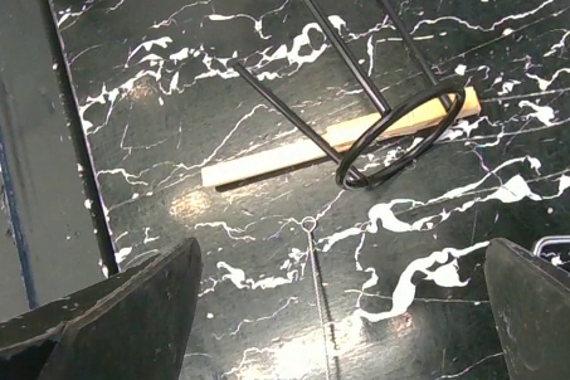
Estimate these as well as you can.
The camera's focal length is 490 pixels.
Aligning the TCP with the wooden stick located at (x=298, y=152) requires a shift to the left.
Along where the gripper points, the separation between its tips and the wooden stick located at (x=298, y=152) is 0.13 meters.
